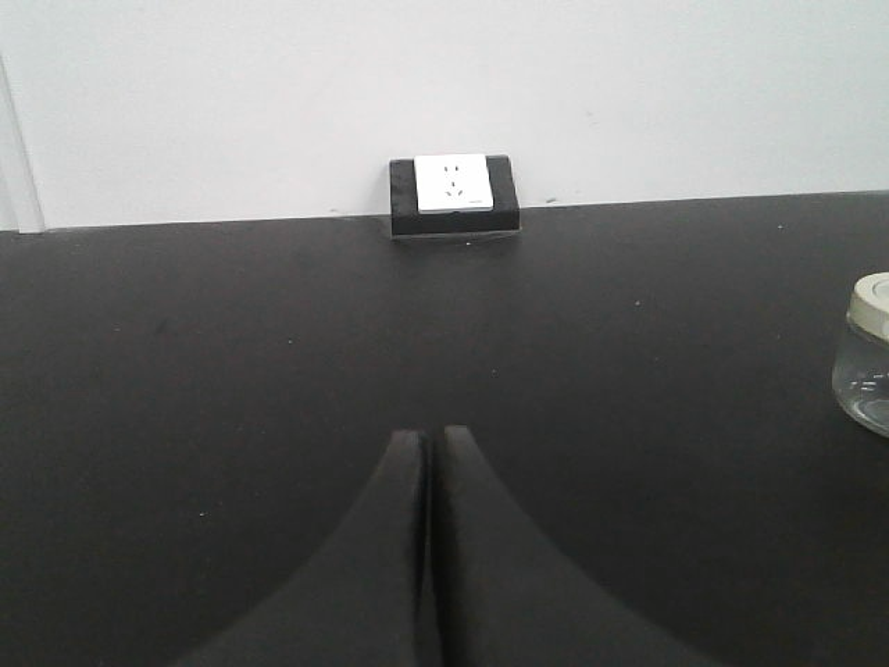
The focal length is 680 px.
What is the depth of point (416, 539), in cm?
8.3
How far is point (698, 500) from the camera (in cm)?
35.6
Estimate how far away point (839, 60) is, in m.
0.813
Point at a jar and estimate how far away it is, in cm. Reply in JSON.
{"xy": [863, 355], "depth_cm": 39.4}
